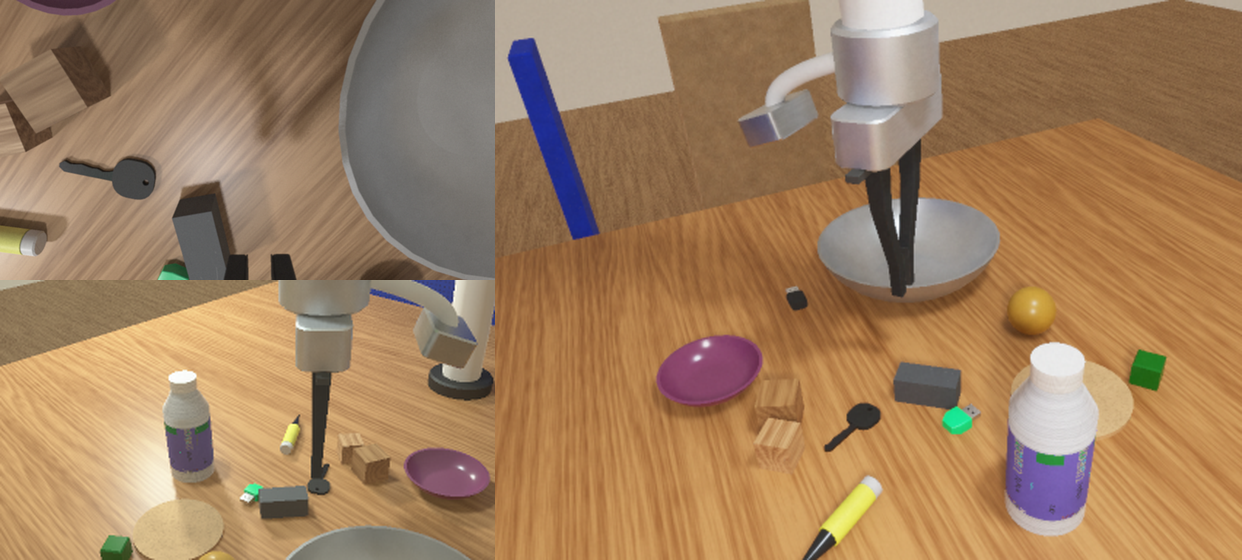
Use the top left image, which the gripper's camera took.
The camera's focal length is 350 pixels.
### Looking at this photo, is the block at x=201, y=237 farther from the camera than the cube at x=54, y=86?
Yes.

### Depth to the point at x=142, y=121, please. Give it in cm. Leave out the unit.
20.5

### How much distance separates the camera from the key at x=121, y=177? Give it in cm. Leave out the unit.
21.2

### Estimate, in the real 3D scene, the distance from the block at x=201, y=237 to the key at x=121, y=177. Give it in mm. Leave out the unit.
61

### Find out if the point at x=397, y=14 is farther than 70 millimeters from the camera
Yes.

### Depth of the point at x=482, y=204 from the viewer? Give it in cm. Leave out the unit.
20.3

